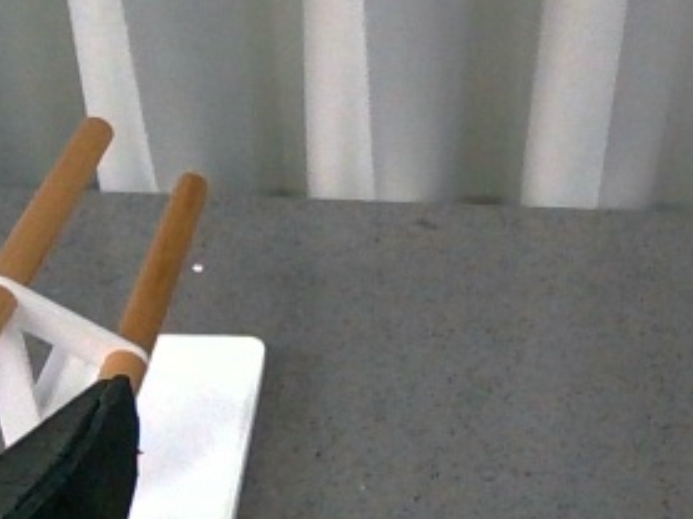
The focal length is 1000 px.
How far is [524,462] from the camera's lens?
1.541 feet

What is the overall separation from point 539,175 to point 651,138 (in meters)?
0.078

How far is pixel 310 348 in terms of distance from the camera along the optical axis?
0.543 meters

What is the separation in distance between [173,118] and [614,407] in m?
0.332

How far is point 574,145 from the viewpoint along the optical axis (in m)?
0.633

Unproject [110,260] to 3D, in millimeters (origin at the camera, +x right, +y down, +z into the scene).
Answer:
(-141, 0, 620)

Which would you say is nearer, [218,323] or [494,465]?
[494,465]

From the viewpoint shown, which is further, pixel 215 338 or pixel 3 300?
pixel 215 338

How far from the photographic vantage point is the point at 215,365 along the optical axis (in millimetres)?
516

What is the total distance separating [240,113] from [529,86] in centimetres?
19.5

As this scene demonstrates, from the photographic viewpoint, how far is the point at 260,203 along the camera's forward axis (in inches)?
26.38

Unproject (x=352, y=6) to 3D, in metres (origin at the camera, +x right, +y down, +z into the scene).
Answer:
(0.004, -0.149, 0.580)

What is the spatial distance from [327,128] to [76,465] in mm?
572

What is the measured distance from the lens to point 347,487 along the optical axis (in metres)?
0.461

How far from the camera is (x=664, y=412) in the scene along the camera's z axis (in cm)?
49.8

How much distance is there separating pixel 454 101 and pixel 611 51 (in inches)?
4.30

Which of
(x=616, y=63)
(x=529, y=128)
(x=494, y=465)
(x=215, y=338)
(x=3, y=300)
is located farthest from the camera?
(x=529, y=128)

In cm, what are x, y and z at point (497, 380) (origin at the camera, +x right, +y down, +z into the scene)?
(7.9, 6.3, 51.8)

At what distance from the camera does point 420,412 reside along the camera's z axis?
1.639ft

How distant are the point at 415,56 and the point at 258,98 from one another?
0.125 metres

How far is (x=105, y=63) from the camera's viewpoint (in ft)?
2.022

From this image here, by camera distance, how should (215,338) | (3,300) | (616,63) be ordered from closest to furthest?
1. (3,300)
2. (215,338)
3. (616,63)
